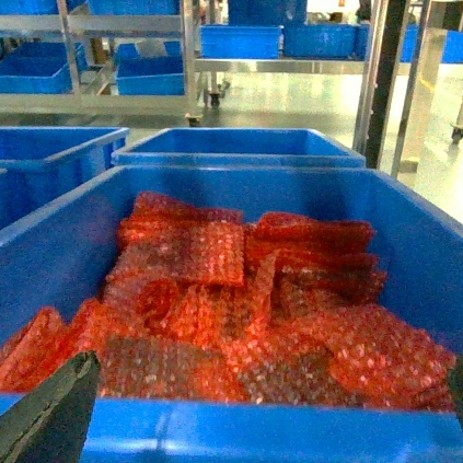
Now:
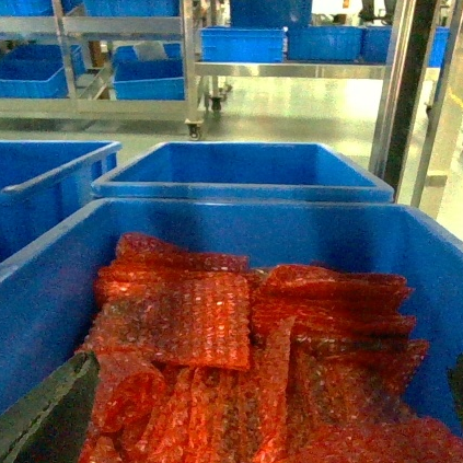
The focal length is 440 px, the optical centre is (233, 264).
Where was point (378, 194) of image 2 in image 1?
[351, 161]
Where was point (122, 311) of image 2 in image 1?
[141, 250]
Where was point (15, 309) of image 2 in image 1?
[65, 233]
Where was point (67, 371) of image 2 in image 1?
on the gripper
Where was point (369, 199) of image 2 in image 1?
[344, 165]
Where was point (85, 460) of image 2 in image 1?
[124, 328]
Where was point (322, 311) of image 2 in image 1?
[302, 248]
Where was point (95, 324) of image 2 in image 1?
[120, 259]
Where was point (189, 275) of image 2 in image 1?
[195, 224]
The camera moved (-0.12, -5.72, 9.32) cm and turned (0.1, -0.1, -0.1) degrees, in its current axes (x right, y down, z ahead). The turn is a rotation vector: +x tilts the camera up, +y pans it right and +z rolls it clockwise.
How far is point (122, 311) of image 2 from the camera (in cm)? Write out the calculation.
Match in image 1: (141, 250)
Lens distortion: small
Without the rotation = (141, 250) rotated by (-0.1, 0.1, 0.1) degrees = (142, 251)
Shift in y = 251 − 311 = -60 px
Pixels from centre = 251 − 264 = -13 px
Depth = (focal length × move down − pixels from centre × move ahead) / shift = (440 × (-5.72) − (-13) × 9.32) / (-60) = (-2516.8 − (-121.16)) / (-60) = -2395.64 / (-60) = 39.9 cm
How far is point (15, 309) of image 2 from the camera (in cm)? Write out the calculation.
Match in image 1: (65, 233)
Lens distortion: small
Without the rotation = (65, 233) rotated by (-0.1, 0.1, 0.1) degrees = (66, 233)
Shift in y = 233 − 309 = -76 px
Pixels from centre = 233 − 264 = -31 px
Depth = (focal length × move down − pixels from centre × move ahead) / shift = (440 × (-5.72) − (-31) × 9.32) / (-76) = (-2516.8 − (-288.92)) / (-76) = -2227.88 / (-76) = 29.3 cm
